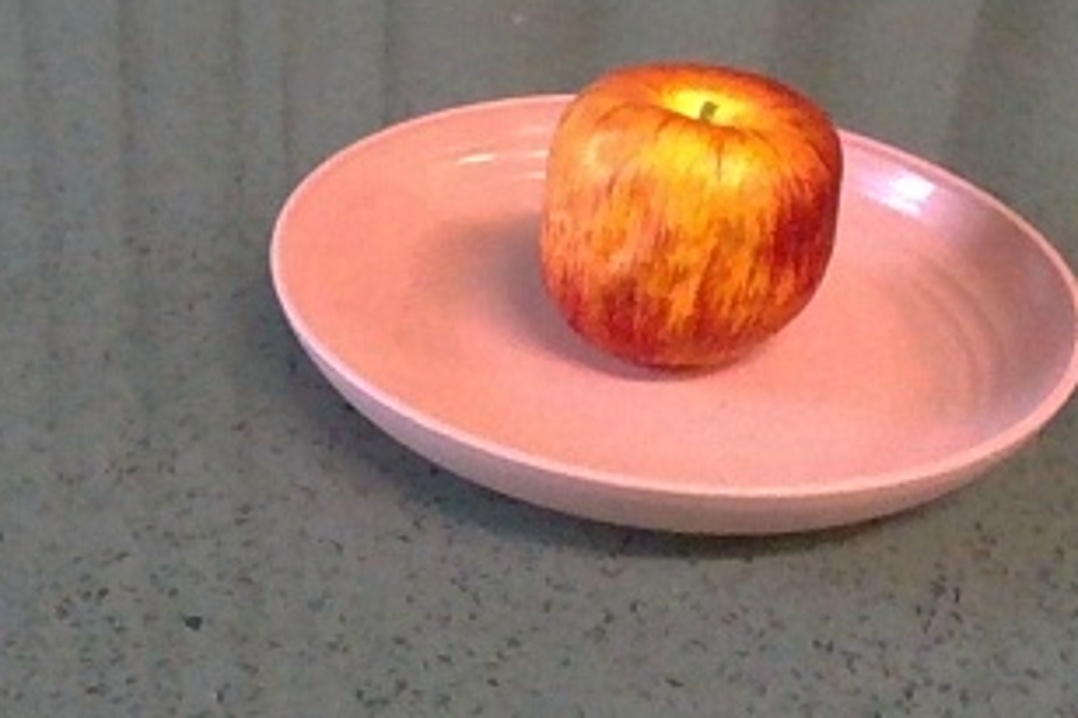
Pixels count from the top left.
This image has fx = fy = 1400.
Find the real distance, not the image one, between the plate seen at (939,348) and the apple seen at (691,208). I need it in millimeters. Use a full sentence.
The vector from the plate seen at (939,348) to the apple seen at (691,208) has a length of 89 millimeters.
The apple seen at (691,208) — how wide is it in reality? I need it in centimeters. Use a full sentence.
The real-world width of the apple seen at (691,208) is close to 6.5 centimeters.
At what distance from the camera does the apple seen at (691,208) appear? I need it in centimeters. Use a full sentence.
The apple seen at (691,208) appears at a camera distance of 29.8 centimeters.
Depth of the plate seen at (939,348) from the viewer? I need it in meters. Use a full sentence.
Along the camera's viewing axis, the plate seen at (939,348) is 0.342 meters out.
